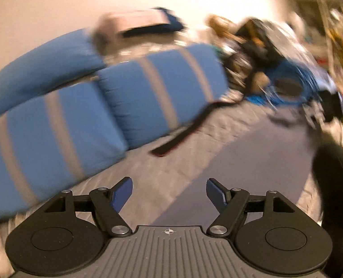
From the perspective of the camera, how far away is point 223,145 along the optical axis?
523 millimetres

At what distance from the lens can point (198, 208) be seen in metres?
0.322

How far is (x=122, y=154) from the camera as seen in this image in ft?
1.859

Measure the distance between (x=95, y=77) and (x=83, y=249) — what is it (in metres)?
0.649

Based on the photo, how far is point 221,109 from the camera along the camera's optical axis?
0.723 metres

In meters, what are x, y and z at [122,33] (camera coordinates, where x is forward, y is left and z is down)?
(0.571, 0.204, -0.447)

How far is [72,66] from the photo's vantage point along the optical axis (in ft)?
1.704

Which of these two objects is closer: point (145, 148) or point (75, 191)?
point (75, 191)

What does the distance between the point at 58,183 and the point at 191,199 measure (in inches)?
16.60

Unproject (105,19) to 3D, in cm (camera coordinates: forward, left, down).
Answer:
(61.3, 31.8, -59.7)

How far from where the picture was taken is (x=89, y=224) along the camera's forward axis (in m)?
0.058

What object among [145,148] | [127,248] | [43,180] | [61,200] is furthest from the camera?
[145,148]

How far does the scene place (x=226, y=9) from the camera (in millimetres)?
1022

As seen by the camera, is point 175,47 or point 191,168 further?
point 175,47

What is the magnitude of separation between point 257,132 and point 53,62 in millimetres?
790

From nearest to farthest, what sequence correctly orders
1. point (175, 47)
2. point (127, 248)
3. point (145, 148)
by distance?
point (127, 248) < point (145, 148) < point (175, 47)

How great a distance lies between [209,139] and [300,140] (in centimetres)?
31.7

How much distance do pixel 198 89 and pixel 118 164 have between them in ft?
1.517

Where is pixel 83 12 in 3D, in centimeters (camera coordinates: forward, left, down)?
(59.6, 46.1, -68.5)

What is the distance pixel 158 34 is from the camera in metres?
0.708

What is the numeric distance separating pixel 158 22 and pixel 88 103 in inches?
19.17

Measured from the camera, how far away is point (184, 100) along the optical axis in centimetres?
67.1

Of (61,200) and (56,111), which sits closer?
(61,200)
